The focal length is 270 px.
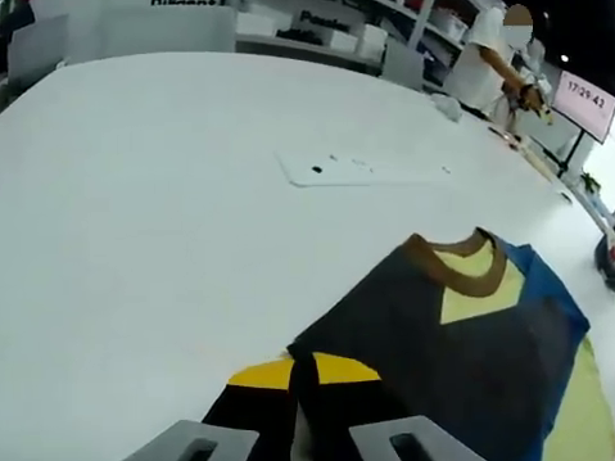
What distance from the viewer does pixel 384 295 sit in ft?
0.532

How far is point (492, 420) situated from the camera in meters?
0.107

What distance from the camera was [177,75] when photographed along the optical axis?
387mm

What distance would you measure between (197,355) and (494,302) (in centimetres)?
22.5

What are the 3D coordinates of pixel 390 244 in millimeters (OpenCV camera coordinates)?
(65, 11, 206)

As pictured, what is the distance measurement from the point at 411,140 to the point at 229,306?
15.50 inches

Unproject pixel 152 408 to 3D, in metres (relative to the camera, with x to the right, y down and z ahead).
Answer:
(-0.067, 0.079, 0.086)

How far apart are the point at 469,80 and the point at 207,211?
145.7 centimetres

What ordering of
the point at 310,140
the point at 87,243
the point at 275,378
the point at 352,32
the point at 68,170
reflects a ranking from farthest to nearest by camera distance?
the point at 352,32 → the point at 310,140 → the point at 68,170 → the point at 87,243 → the point at 275,378

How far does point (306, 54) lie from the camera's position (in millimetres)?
2033

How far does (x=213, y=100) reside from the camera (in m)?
0.321

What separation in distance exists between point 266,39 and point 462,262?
180.5cm

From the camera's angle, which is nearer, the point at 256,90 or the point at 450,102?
the point at 256,90

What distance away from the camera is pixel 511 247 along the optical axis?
0.260 metres

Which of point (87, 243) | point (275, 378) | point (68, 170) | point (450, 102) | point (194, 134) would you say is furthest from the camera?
point (450, 102)

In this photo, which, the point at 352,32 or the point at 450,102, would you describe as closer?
the point at 450,102

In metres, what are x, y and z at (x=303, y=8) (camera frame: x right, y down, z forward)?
(-0.003, -1.982, 1.832)

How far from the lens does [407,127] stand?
0.457 meters

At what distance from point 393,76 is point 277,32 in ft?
3.102

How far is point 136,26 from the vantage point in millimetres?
492

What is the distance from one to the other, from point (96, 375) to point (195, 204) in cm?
13.0

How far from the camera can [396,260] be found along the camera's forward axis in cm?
18.8

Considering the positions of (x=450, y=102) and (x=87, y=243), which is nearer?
(x=87, y=243)
